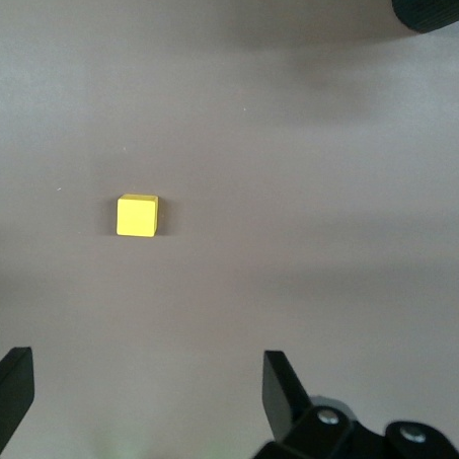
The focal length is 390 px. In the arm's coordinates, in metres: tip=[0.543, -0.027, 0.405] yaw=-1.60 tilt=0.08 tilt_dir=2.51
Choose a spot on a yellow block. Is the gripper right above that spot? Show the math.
Yellow block: pixel (136, 208)
Going straight down, the gripper lands at: (179, 208)
Error right in the picture ≈ -0.055 m
Error up in the picture ≈ 0.008 m
Picture right, in the arm's axes = (cos(yaw), sin(yaw)) = (cos(-1.60), sin(-1.60)) = (-0.029, -1.000)
Picture up, in the arm's axes = (-sin(yaw), cos(yaw)) = (1.000, -0.029)
Move = error right × picture right + error up × picture up = -0.055 × (-0.029, -1.000) + 0.008 × (1.000, -0.029) = (0.010, 0.055) m
Target = tip + move = (0.543, -0.027) + (0.010, 0.055) = (0.553, 0.028) m
Length of the move = √(0.010² + 0.055²) = 0.056 m
Lined up (within 0.02 m)? 0.056 ≥ 0.02, so no
